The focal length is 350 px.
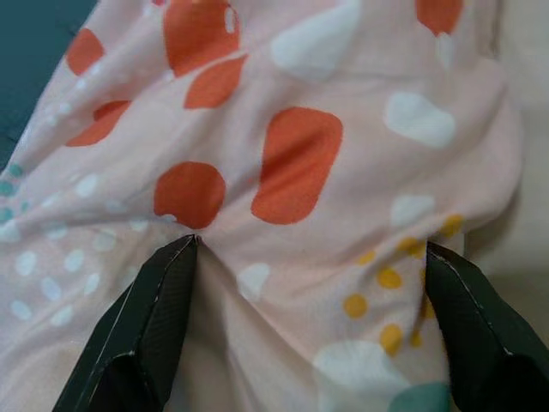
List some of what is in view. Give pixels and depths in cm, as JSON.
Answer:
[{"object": "spotted fabric", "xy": [295, 159], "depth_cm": 9.4}]

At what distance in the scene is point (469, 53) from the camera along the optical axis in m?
0.098

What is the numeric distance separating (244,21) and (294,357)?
93 millimetres

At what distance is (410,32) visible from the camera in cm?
9.2

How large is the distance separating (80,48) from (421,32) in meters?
0.113

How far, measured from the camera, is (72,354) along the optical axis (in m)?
0.101

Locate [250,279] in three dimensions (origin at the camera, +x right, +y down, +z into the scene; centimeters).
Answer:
(-0.7, 2.2, 9.7)

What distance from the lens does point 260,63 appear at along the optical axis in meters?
0.095

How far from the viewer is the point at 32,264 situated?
0.375ft

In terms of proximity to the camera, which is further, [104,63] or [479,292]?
[104,63]

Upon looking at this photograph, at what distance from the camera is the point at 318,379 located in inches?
3.27

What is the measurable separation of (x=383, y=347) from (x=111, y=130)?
0.102 meters

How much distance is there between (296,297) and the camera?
90 millimetres

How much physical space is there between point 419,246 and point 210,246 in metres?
0.059

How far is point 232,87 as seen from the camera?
0.097 metres

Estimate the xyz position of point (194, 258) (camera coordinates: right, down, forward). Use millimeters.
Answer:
(-24, 17, 102)
